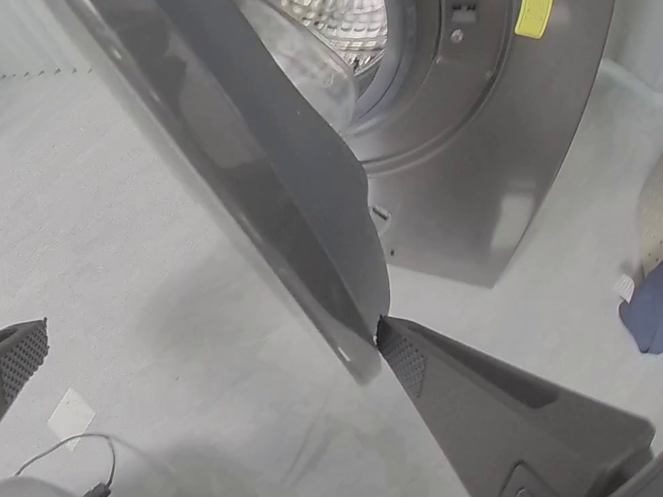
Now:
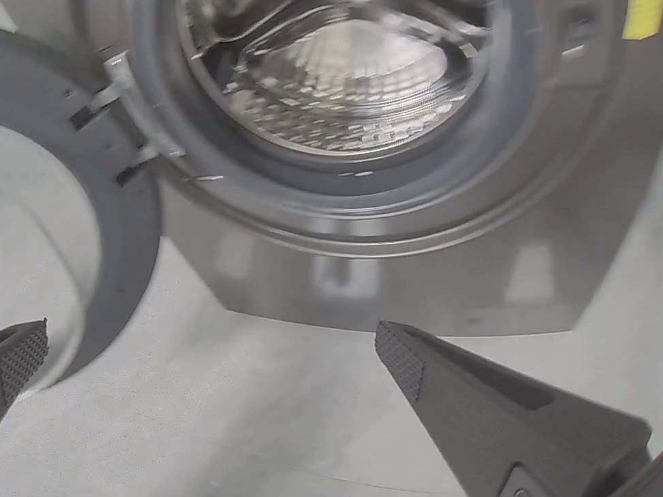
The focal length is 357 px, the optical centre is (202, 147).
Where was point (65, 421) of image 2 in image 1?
[59, 285]
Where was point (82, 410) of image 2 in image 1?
[73, 276]
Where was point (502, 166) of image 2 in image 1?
[391, 122]
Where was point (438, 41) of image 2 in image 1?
out of view
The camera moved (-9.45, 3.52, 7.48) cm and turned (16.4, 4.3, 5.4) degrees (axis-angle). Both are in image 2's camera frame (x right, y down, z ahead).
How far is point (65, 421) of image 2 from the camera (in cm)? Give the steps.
Same point in image 1: (59, 285)
Lens distortion: too large to triangulate
Depth by eye ≈ 60.9 cm
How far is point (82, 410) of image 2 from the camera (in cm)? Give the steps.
Same point in image 1: (73, 276)
Lens distortion: too large to triangulate
Depth by eye ≈ 61.9 cm
